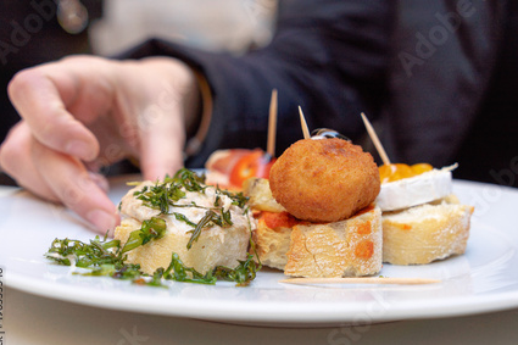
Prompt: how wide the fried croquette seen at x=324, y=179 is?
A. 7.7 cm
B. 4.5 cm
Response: B.

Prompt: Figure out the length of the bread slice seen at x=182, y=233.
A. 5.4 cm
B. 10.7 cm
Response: A.

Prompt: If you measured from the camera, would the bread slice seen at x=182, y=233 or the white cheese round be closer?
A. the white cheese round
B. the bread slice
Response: B.

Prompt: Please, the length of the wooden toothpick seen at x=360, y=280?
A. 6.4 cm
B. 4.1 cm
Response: A.

